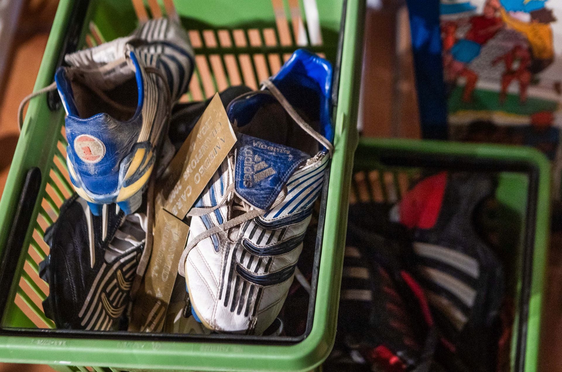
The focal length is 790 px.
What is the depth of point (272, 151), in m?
0.724
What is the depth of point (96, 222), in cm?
78.2
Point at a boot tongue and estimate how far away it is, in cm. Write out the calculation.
Position in the image: (263, 169)
Opposite edges: (245, 200), (279, 144)
Size in the image = √((279 - 245)² + (200 - 144)²) = 66 px
Physical size ≈ 6.0 cm
Depth = focal length · physical size / size in the image = 790 · 6.0 / 66 = 71.8 cm
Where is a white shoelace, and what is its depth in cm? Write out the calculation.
Position in the image: (231, 192)
Opposite edges: (179, 273), (299, 116)
Size in the image = √((299 - 179)² + (273 - 116)²) = 198 px
Physical size ≈ 18.6 cm
Depth = focal length · physical size / size in the image = 790 · 18.6 / 198 = 74.2 cm
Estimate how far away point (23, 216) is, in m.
0.743
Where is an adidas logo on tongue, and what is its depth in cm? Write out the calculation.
Position in the image: (255, 168)
Opposite edges: (246, 148), (260, 180)
Size in the image = √((260 - 246)² + (180 - 148)²) = 35 px
Physical size ≈ 3.2 cm
Depth = focal length · physical size / size in the image = 790 · 3.2 / 35 = 72.2 cm
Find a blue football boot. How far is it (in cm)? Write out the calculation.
Position in the image: (122, 109)
Opposite edges: (90, 209), (153, 20)
Size in the image = √((153 - 90)² + (209 - 20)²) = 199 px
Physical size ≈ 19.3 cm
Depth = focal length · physical size / size in the image = 790 · 19.3 / 199 = 76.6 cm
